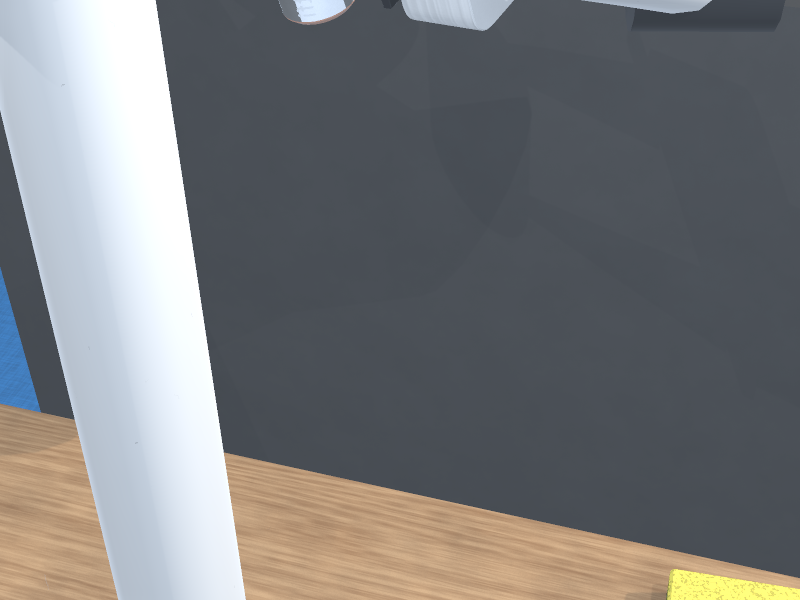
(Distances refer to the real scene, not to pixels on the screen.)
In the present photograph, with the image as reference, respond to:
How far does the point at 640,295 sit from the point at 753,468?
0.206 metres

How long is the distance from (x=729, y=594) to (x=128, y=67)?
1.719 feet

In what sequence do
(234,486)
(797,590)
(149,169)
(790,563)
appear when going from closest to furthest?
(149,169) < (797,590) < (234,486) < (790,563)

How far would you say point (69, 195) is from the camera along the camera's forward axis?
40.3 cm

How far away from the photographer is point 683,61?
919 mm

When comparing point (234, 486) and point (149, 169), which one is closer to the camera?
point (149, 169)

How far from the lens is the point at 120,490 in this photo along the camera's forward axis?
1.583 feet

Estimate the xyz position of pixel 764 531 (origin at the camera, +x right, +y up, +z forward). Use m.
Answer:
(0.335, -0.213, 1.177)

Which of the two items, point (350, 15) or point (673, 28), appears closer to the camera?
point (673, 28)

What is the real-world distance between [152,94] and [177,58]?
0.680m

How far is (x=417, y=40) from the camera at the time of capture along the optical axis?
976mm

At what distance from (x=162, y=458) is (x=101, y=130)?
138 mm

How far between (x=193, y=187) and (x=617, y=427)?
43.7cm

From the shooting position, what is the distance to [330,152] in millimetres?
1067

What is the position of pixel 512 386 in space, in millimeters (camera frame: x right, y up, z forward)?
(102, -79, 1164)

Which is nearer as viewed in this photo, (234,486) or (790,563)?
(234,486)

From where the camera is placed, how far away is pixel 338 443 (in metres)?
1.285

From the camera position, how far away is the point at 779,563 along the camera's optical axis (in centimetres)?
119.6

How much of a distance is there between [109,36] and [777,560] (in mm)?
982

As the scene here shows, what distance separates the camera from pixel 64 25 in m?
0.369

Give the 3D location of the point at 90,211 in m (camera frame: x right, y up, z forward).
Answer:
(-0.098, 0.028, 0.406)

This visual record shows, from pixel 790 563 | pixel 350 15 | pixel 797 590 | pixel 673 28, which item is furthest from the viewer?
pixel 790 563

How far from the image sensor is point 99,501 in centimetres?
49.9
